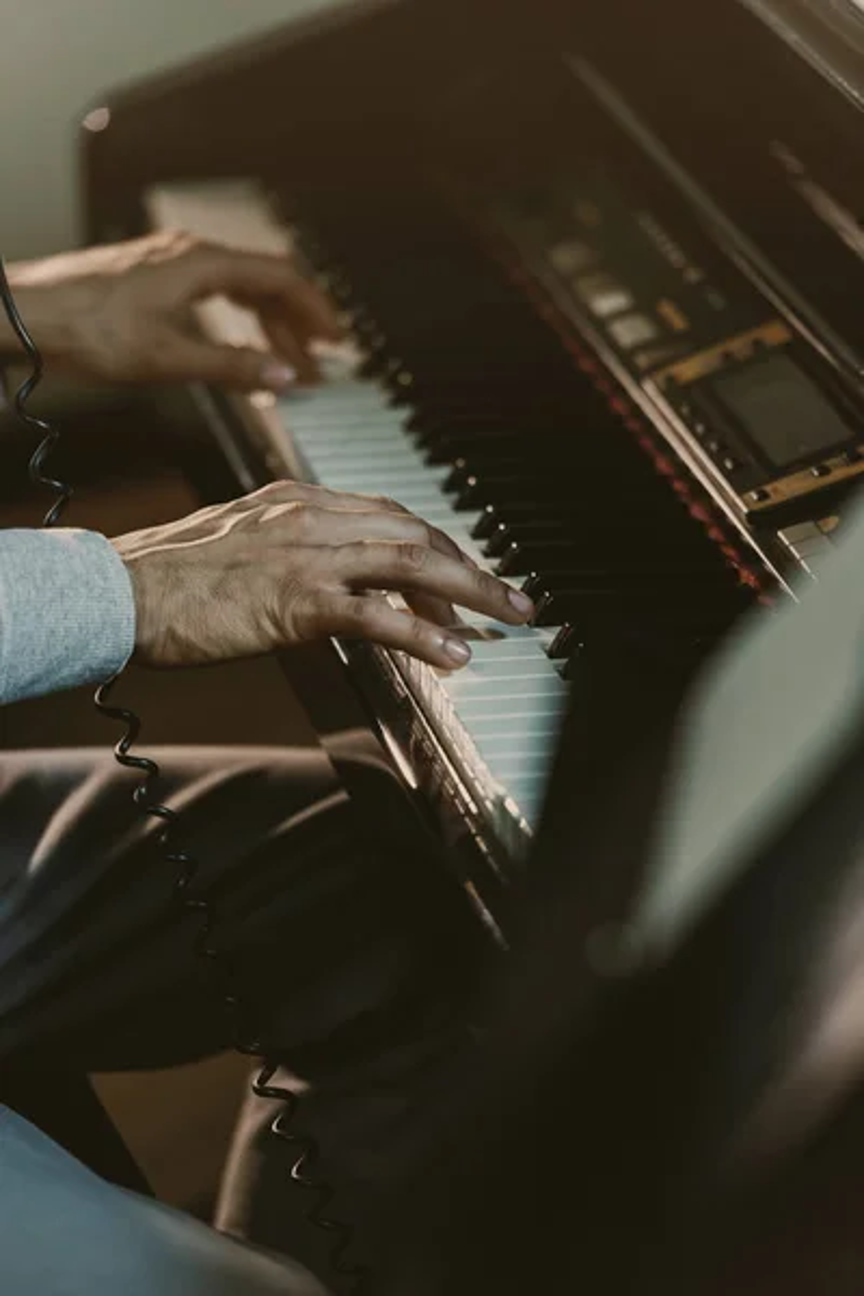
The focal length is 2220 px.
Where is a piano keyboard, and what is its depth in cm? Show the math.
Location: (478, 482)
Edges: (238, 184), (582, 644)
Size in pixels = √((582 − 238)² + (644 − 184)²) = 574 px
Physical size ≈ 30.2 cm
Depth = focal length × physical size ÷ size in pixels = 2220 × 30.2 ÷ 574 = 116.8 cm
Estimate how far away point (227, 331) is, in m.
1.325
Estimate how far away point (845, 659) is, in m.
0.691
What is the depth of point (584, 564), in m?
1.091
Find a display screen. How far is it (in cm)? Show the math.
Location: (783, 411)
Edges: (726, 374), (832, 446)
Size in pixels = √((832 − 726)² + (446 − 374)²) = 128 px
Physical size ≈ 6.3 cm
Depth = focal length × physical size ÷ size in pixels = 2220 × 6.3 ÷ 128 = 109.3 cm
